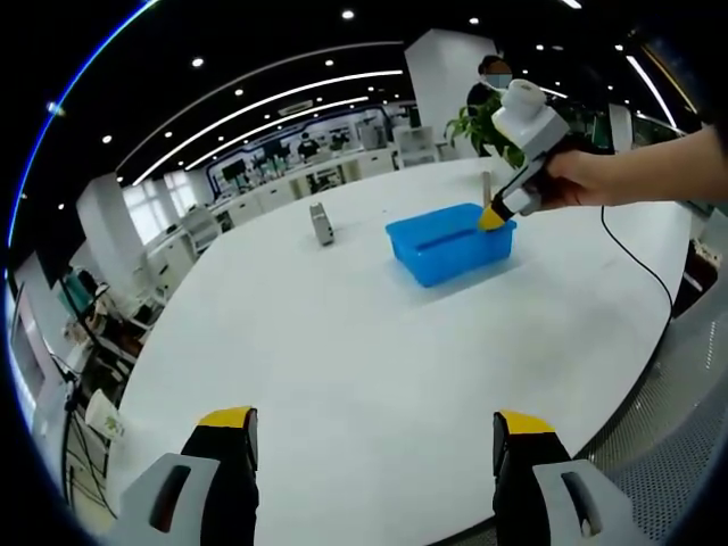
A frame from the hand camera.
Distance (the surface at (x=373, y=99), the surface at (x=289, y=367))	5758 millimetres
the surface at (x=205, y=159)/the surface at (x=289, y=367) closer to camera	the surface at (x=289, y=367)
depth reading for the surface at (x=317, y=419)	192 millimetres
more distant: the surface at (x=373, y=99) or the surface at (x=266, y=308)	the surface at (x=373, y=99)
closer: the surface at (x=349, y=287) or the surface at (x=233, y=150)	the surface at (x=349, y=287)
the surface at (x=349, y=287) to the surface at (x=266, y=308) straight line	139 millimetres
